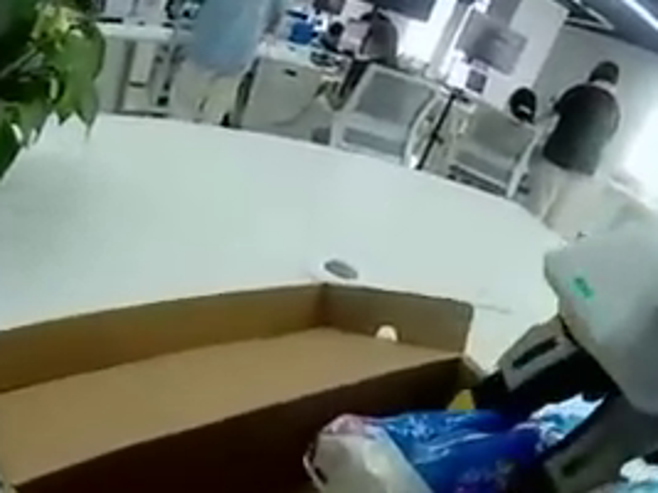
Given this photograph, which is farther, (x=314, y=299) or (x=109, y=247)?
(x=109, y=247)

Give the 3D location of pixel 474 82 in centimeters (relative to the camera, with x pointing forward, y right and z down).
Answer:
(356.6, 99.5, -125.0)

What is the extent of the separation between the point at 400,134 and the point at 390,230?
2.05 m

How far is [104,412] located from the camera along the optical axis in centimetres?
23.6

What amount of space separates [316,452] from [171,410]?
0.08m

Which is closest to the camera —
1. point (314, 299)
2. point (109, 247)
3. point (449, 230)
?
point (314, 299)

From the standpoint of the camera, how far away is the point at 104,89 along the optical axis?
2.82 meters

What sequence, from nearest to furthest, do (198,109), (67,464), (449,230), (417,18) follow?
(67,464) < (449,230) < (198,109) < (417,18)

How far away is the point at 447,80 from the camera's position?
352.3 centimetres

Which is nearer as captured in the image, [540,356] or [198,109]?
[540,356]

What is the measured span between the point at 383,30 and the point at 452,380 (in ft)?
9.01

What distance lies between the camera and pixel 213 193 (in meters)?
0.71

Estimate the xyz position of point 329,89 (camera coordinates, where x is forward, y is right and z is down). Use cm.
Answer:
(299.3, -1.2, -94.2)

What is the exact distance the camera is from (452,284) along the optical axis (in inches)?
26.52

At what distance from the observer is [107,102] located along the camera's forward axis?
2.88 metres

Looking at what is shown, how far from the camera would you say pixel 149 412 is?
234 millimetres

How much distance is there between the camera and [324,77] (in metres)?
2.98

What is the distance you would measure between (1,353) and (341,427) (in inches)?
8.72

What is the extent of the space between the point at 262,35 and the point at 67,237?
2404mm

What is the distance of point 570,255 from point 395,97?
8.304ft

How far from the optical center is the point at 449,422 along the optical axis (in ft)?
0.78

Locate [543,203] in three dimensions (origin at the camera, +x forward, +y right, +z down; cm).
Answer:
(332.2, 141.6, -36.1)

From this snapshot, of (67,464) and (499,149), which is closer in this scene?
(67,464)
